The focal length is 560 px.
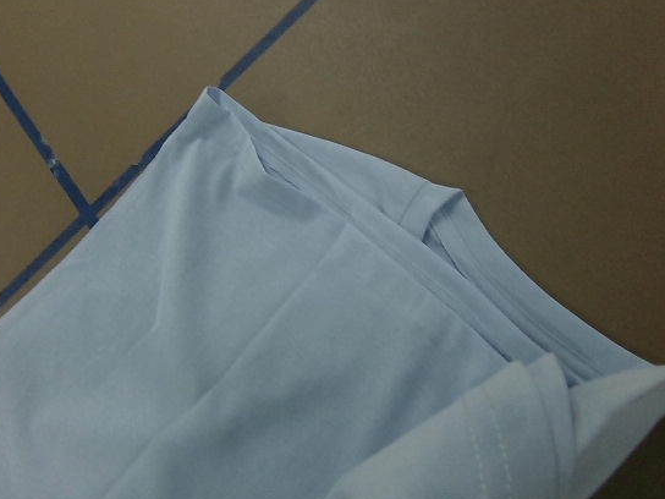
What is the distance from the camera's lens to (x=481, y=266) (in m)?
0.31

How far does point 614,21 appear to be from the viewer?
0.33 meters

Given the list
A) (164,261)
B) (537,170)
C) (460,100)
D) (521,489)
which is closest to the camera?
(521,489)

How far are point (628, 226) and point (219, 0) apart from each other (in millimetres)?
321

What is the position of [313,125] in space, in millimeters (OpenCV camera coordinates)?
(-12, -81, 370)

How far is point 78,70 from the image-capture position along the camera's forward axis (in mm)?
449

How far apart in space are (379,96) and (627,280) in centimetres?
17.9

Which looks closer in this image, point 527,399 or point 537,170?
point 527,399

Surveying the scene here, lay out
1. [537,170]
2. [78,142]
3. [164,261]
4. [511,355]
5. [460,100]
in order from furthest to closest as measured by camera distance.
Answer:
[78,142]
[164,261]
[460,100]
[537,170]
[511,355]

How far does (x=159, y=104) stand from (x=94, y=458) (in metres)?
0.25

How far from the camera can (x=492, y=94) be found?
0.34m

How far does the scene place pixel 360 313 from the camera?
0.33m

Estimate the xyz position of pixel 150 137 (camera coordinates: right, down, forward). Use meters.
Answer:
(-0.132, -0.082, 0.408)

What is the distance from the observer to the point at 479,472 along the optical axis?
21.9cm

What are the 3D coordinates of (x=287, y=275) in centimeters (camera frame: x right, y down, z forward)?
(-2.7, 1.6, 34.6)

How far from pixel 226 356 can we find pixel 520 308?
0.567 feet

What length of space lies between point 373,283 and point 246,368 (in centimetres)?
9.2

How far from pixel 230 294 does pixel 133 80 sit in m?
0.20

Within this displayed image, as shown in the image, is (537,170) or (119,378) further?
(119,378)

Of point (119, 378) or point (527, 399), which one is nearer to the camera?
point (527, 399)

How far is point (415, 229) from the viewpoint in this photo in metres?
0.33

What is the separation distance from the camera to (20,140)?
44.8 centimetres

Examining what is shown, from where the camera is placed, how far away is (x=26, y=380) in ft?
1.26
